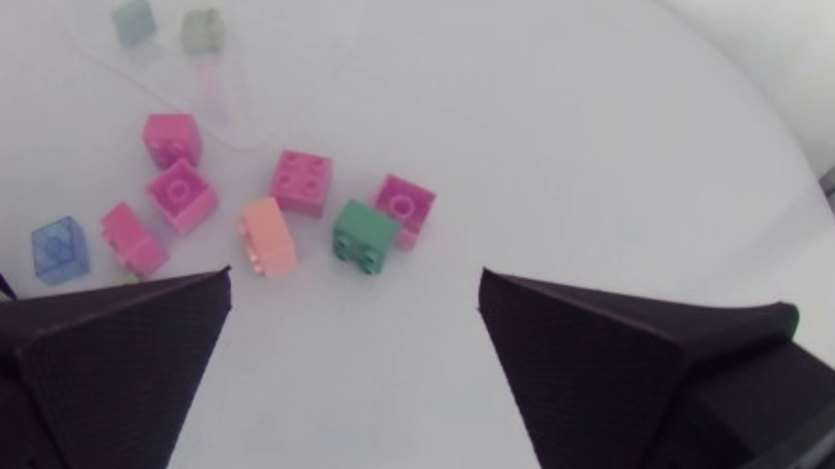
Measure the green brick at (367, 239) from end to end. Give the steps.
Real size ≈ 3.1 cm
Endpoints: (334, 224), (388, 249)
Size in the image = √((388 - 334)² + (249 - 224)²) = 60 px
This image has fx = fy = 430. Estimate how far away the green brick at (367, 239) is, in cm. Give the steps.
Depth = focal length × real size / size in the image = 430 × 3.1 / 60 = 22.2 cm
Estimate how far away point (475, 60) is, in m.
0.344
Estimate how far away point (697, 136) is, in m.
0.326
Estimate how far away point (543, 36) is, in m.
0.375
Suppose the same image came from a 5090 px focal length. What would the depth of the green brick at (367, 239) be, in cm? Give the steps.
Depth = focal length × real size / size in the image = 5090 × 3.1 / 60 = 263.0 cm
